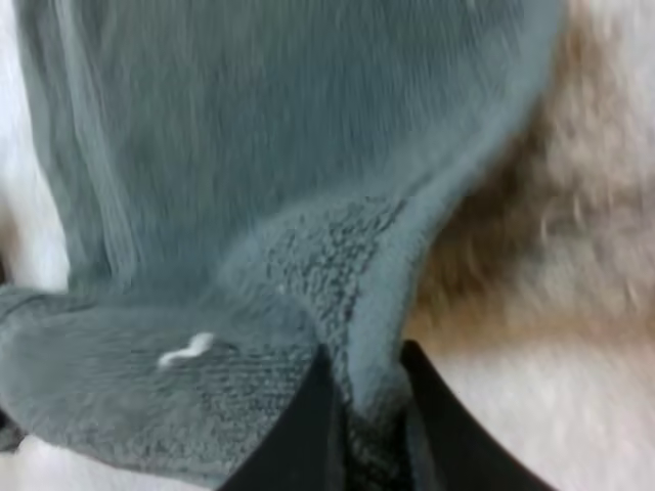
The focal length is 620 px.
Quick one: depth of pixel [567, 440]? Tell me briefly.
It's about 7.2 inches away.
Tell me the depth offset from pixel [277, 447] to pixel [624, 278]. Tell me briefly.
Approximately 3.4 inches.
Is the gap between the camera and pixel [525, 180] smaller than 3.6 inches? Yes or no?
no
Depth reading at pixel [34, 130]? Tell me briefly.
It's roughly 14.1 inches from the lens.
Please report the distance between the lens and pixel [450, 124]. Tell me briefly.
7.5 inches, roughly.
For this image, determine the depth of pixel [149, 235]. Tell me briefly.
That's 11.6 inches.
